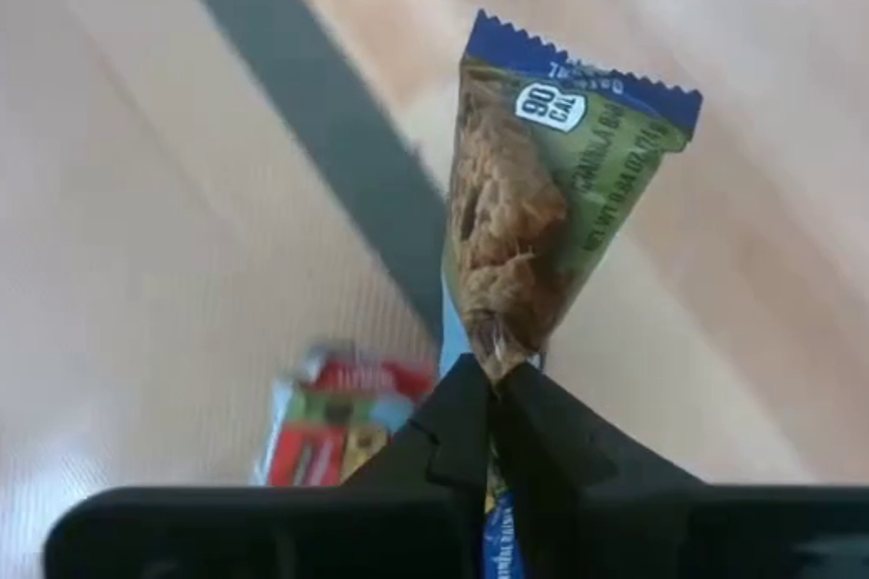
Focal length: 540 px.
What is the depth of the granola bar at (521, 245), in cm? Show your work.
Actual size: about 5.3 cm
Opposite edges: (479, 359), (588, 65)
Size in the image = sqrt((588 - 479)^2 + (359 - 65)^2) = 314 px
Distance = focal length * actual size / size in the image = 540 * 5.3 / 314 = 9.1 cm
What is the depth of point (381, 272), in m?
0.15
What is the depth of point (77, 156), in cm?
15.9
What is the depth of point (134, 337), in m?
0.16
